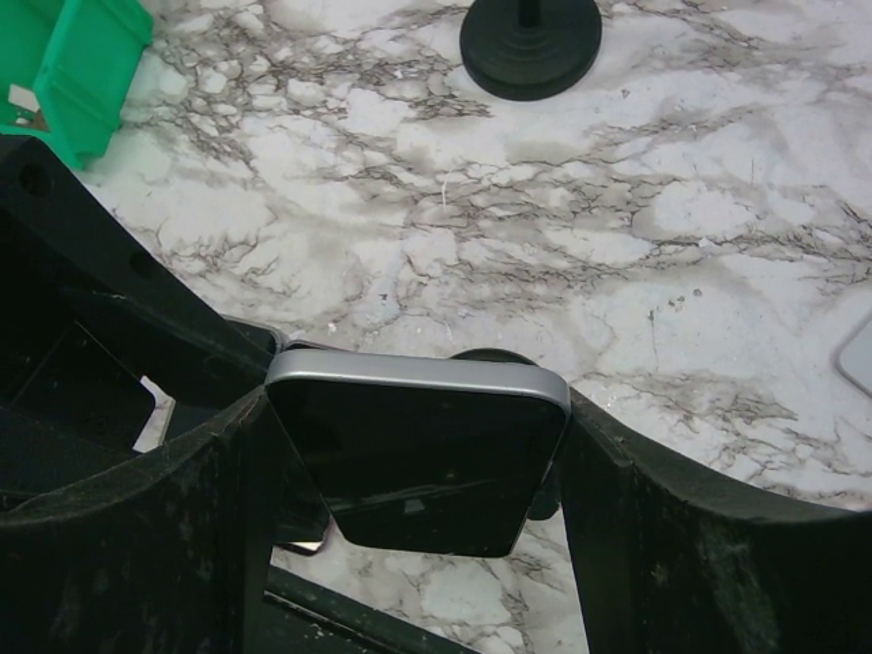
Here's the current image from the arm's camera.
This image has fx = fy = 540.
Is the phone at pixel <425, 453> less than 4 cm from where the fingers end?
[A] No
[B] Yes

B

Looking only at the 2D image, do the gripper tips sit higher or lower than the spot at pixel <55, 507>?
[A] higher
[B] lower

A

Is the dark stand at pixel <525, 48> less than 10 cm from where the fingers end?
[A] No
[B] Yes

A

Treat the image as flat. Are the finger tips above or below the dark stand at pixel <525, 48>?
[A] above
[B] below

B

